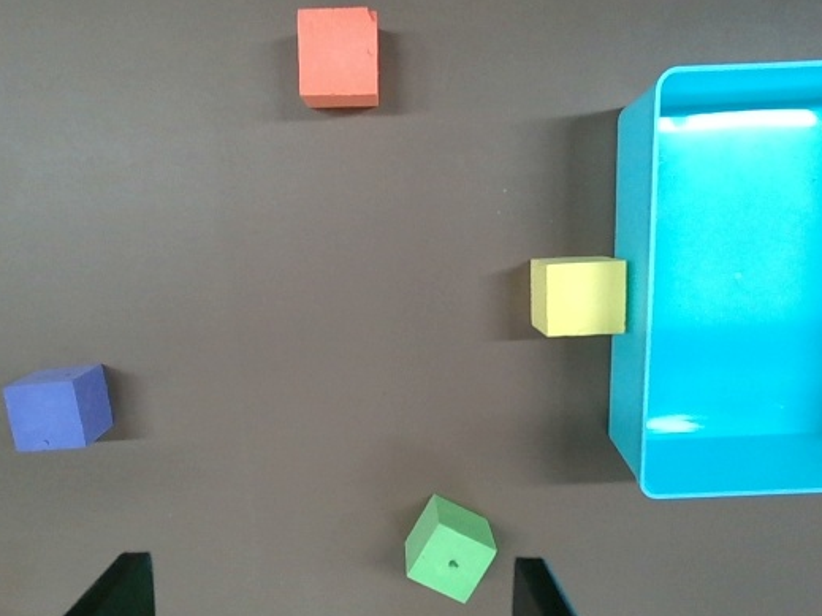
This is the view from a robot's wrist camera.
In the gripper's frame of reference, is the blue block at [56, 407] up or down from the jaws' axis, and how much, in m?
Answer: Move 0.033m down.
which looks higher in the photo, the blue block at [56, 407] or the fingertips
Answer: In the photo, the blue block at [56, 407] appears higher than the fingertips.
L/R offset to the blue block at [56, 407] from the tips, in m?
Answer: Roughly 0.263m to the left.
